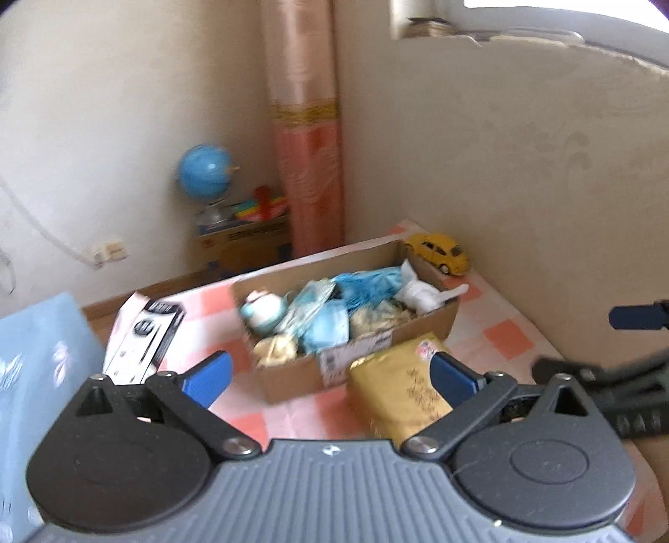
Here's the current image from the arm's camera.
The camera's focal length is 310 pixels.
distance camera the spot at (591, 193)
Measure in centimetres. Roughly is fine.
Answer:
24 centimeters
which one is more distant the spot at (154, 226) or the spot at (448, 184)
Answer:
The spot at (154, 226)
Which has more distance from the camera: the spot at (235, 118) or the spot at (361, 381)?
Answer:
The spot at (235, 118)
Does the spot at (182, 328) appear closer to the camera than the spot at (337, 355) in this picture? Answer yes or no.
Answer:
No
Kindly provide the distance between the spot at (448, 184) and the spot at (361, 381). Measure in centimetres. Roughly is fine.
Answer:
37 centimeters
